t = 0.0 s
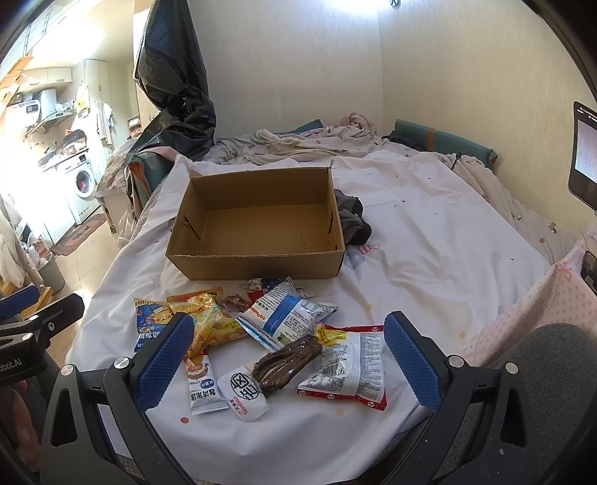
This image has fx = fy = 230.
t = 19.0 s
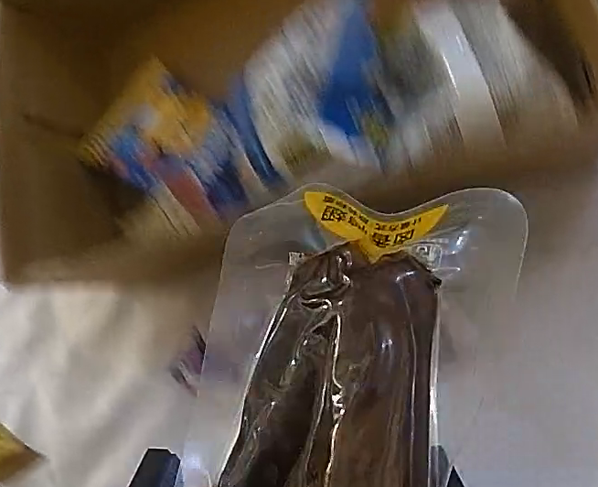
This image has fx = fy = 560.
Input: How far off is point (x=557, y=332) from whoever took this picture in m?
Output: 0.216 m
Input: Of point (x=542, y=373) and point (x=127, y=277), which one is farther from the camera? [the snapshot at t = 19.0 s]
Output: point (x=127, y=277)
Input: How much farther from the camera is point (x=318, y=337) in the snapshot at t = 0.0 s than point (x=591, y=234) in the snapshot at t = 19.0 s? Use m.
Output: 0.036 m
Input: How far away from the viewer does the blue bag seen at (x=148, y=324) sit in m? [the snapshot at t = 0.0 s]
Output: 0.279 m
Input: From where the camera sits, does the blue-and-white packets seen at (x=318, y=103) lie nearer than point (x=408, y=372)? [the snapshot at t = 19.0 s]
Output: nope
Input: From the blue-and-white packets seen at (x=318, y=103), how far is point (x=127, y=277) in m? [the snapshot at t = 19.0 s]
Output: 0.148 m
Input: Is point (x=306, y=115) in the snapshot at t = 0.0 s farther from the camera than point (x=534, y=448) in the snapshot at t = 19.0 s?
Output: yep
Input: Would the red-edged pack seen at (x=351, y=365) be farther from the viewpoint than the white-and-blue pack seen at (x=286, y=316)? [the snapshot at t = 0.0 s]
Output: nope
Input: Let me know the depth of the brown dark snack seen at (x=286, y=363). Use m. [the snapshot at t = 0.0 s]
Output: 0.225 m
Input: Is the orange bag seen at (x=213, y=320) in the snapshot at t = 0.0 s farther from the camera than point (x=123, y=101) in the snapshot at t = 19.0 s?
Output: nope
